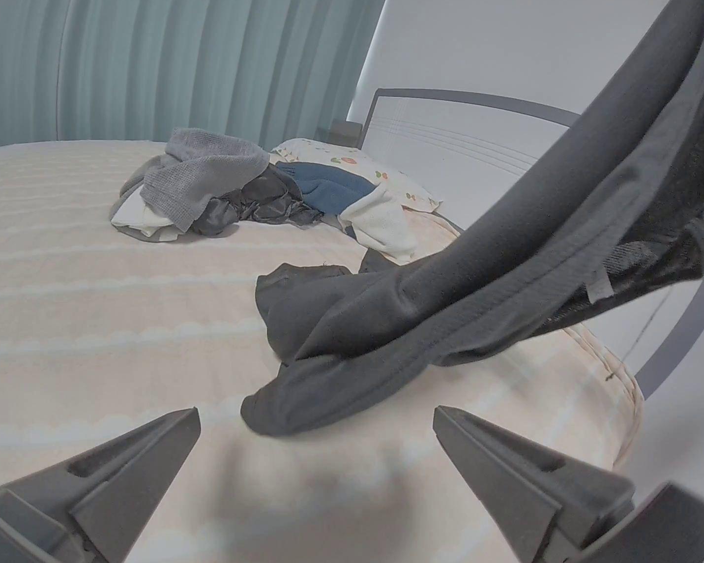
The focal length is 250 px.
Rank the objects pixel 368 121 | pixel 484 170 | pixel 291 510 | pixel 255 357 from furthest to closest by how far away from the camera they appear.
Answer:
pixel 368 121, pixel 484 170, pixel 255 357, pixel 291 510

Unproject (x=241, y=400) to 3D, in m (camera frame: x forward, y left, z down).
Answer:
(0.158, 0.076, 0.085)

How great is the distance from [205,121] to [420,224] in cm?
126.1

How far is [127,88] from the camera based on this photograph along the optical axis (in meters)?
0.795

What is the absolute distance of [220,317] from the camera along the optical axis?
213 mm

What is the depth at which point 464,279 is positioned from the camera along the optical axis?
0.292 feet

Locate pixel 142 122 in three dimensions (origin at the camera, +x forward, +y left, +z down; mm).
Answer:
(936, 1072, -868)

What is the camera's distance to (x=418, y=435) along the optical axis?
0.598ft

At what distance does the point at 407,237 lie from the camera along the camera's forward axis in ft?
1.523

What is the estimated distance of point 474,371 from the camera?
26.9cm

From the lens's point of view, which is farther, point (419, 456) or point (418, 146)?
point (418, 146)

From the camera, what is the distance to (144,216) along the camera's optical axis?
0.248 meters

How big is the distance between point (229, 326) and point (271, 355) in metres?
0.047

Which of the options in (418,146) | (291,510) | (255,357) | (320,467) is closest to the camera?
(291,510)

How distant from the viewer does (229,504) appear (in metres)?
0.101

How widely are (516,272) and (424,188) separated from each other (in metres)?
0.920

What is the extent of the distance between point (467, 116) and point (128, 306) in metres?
0.990

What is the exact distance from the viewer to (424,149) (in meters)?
0.900

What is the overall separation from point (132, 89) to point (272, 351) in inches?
62.72

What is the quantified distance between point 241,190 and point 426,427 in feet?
1.330

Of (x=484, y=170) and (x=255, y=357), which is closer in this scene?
(x=255, y=357)

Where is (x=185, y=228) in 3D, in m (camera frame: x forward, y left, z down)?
(0.273, 0.206, -0.068)

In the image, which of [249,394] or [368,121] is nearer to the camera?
[249,394]
